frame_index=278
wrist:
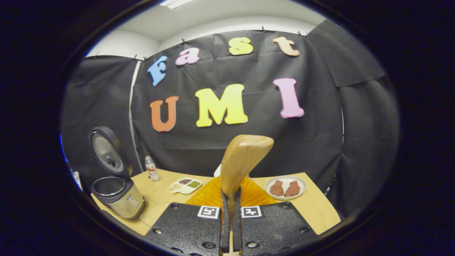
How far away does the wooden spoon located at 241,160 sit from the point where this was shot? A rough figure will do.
About 87 mm.

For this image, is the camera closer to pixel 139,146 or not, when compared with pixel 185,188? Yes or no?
No.

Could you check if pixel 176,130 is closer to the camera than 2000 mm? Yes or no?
Yes.

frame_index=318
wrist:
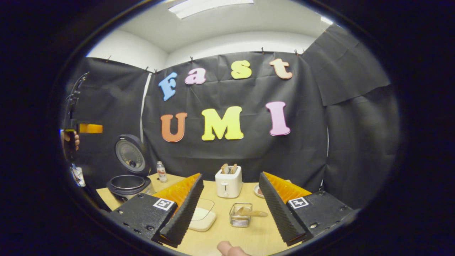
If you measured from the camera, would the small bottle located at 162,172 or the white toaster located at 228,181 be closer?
The white toaster is closer.

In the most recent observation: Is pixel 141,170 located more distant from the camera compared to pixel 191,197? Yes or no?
Yes.

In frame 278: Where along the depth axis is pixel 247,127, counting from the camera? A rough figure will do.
Roughly 699 mm.

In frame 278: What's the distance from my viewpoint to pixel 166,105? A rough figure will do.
About 792 mm.

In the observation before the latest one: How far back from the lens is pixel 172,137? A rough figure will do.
It's roughly 785 mm from the lens.

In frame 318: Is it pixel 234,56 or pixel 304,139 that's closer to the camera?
pixel 304,139

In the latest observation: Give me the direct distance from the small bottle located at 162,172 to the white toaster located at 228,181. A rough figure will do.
Approximately 501 mm.

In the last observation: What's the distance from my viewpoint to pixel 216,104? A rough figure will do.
It's roughly 964 mm from the lens.

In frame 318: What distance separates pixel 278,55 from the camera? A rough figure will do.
It's about 941 mm away.

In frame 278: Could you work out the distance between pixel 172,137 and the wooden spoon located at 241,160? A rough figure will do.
roughly 828 mm

